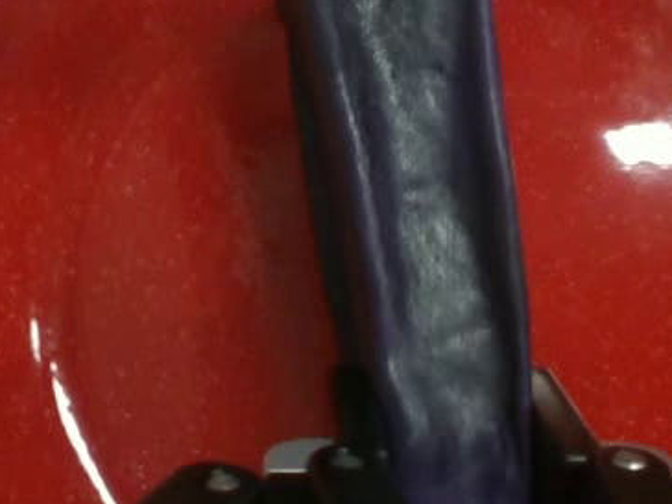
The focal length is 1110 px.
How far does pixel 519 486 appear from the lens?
0.170 metres

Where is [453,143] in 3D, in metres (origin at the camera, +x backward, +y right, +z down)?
(-0.180, 0.019, -0.017)

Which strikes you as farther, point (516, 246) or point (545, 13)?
point (545, 13)

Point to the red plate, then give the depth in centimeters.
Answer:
(89,248), 25.4 centimeters

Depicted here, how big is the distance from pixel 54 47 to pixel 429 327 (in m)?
0.125

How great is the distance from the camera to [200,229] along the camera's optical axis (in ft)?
0.839

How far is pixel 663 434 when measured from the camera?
0.784 ft

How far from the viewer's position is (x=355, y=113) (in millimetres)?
178

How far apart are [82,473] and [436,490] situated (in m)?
0.099

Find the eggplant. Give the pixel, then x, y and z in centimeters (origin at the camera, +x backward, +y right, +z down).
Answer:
[410, 156], at (-17.8, 1.2, -1.5)

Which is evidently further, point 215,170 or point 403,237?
point 215,170

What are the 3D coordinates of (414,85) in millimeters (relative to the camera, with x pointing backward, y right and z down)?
(-180, 13, -27)

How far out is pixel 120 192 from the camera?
10.16 inches

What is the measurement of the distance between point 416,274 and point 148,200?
0.102 m

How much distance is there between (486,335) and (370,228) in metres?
0.024

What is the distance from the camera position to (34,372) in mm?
241

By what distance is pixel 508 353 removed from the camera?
0.175m

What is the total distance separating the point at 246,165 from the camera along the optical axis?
258 millimetres
